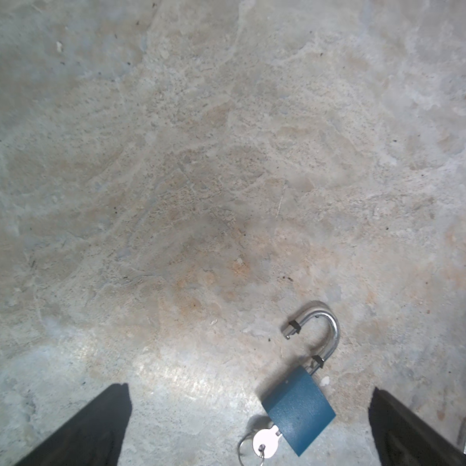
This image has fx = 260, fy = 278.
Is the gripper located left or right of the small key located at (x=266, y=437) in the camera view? left
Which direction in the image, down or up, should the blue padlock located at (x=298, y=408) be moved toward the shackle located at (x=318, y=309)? up
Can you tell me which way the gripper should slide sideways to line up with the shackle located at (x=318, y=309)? right
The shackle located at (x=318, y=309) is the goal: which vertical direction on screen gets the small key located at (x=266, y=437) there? up
